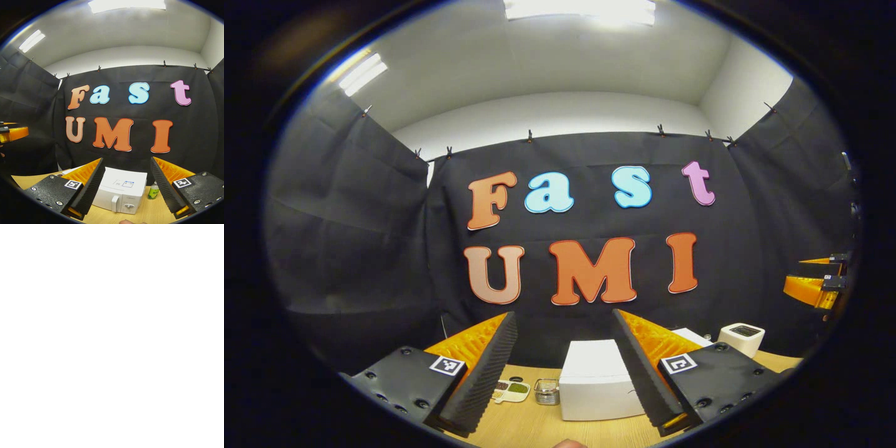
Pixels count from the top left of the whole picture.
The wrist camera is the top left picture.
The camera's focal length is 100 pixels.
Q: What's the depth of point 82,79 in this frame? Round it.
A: about 119 centimetres
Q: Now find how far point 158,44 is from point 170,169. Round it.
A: about 260 centimetres
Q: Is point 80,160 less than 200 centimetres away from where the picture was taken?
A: yes
